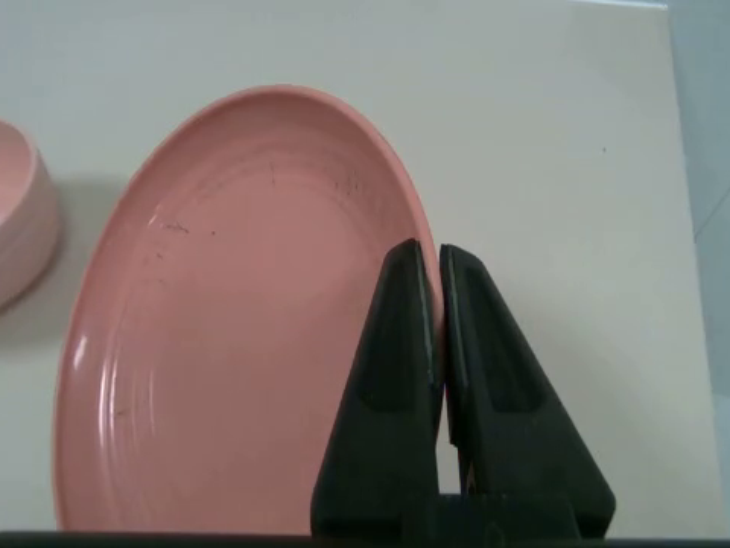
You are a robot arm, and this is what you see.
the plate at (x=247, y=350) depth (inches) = 6.6
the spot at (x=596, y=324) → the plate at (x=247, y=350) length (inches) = 9.0
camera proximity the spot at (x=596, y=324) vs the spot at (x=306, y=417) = spot at (x=306, y=417)
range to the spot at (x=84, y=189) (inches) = 16.0
